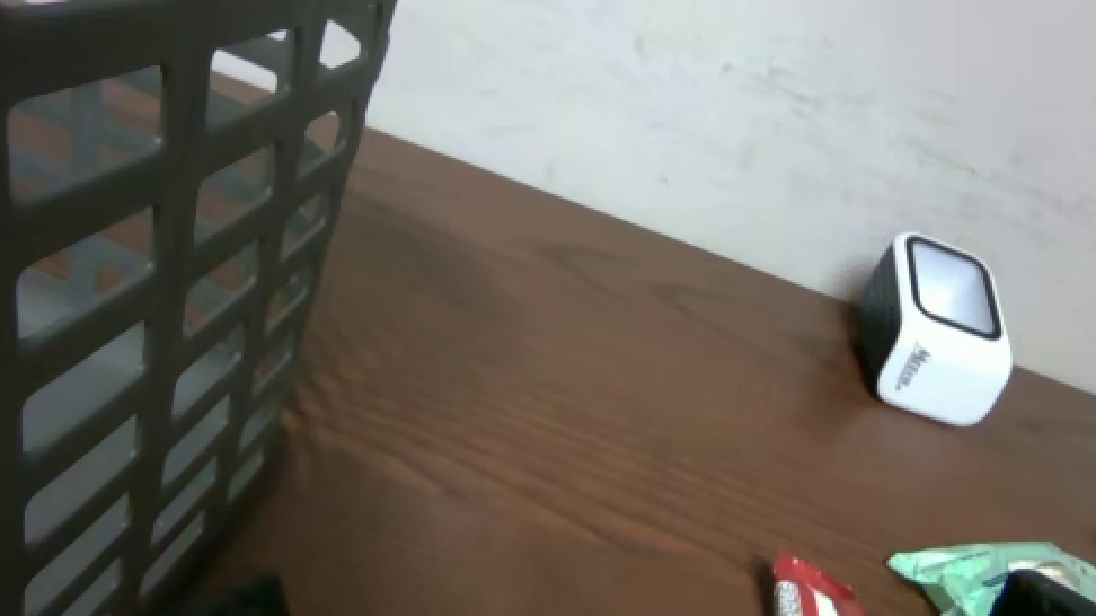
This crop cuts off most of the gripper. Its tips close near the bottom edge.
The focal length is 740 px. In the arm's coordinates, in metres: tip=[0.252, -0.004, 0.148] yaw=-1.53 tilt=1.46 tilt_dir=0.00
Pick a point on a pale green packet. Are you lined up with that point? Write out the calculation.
Pale green packet: at (961, 574)
Where the gripper would land if it went straight down: below the picture
Offset right in the picture ≈ 0.226 m
Offset up in the picture ≈ 0.181 m
Picture right, in the arm's axes = (cos(yaw), sin(yaw)) = (cos(-1.53), sin(-1.53)) = (0.041, -0.999)
Picture up, in the arm's axes = (-sin(yaw), cos(yaw)) = (0.999, 0.041)
Move = offset right * picture right + offset up * picture up = 0.226 * (0.041, -0.999) + 0.181 * (0.999, 0.041) = (0.190, -0.218) m
Goal = tip + move = (0.252, -0.004) + (0.190, -0.218) = (0.442, -0.222) m
Distance to move = sqrt(0.190^2 + (-0.218)^2) = 0.289 m
Lined up (within 0.02 m)? 0.289 >= 0.02, so no
